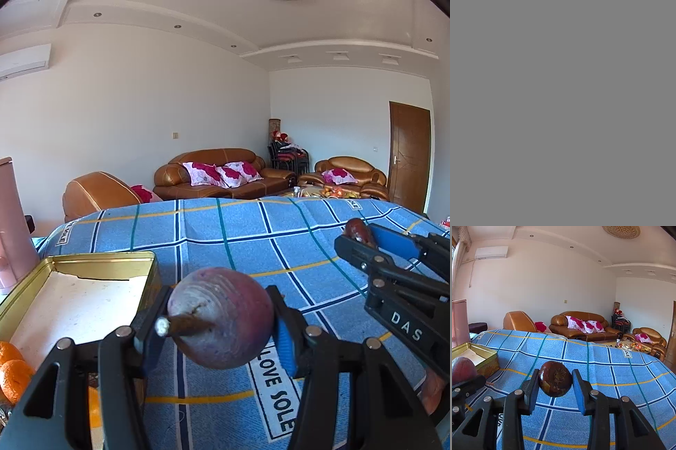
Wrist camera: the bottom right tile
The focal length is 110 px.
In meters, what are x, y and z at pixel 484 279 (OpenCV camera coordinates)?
(-1.724, -1.375, 1.607)

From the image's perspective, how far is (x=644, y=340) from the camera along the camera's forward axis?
239.5 centimetres

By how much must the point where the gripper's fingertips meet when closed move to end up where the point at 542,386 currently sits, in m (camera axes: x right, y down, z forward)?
(-0.012, 0.004, -0.030)

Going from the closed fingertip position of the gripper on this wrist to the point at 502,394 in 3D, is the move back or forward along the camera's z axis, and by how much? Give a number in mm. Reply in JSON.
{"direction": "forward", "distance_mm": 46}

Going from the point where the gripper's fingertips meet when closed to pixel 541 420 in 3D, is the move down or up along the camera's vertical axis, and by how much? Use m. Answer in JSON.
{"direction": "down", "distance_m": 0.097}

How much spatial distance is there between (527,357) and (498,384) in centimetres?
13.3

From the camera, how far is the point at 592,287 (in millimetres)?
3211

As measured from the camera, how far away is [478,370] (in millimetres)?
178

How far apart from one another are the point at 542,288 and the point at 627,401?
9.077 feet

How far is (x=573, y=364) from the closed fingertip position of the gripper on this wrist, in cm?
18.6

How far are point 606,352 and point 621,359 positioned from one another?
59mm

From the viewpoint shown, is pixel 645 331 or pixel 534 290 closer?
pixel 534 290

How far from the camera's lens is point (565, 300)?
284.8cm

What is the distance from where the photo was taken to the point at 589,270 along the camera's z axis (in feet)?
9.721

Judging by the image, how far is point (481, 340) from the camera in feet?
1.168

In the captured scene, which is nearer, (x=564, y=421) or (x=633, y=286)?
(x=564, y=421)

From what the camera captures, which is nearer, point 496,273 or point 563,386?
point 563,386

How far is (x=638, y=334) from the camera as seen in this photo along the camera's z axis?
2.797m

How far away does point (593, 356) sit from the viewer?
323 mm

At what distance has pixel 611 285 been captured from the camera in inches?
145.25

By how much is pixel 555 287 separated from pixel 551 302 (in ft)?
1.454

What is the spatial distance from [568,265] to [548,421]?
10.885ft

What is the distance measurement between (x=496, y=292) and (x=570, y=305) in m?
2.015

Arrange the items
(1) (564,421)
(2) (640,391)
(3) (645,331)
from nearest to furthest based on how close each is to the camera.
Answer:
(1) (564,421) → (2) (640,391) → (3) (645,331)

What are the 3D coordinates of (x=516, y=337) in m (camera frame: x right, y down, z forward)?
(-0.187, -0.003, 0.383)

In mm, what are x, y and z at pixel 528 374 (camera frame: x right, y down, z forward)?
(-92, 95, 254)

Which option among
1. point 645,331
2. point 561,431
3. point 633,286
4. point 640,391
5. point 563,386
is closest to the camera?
point 563,386
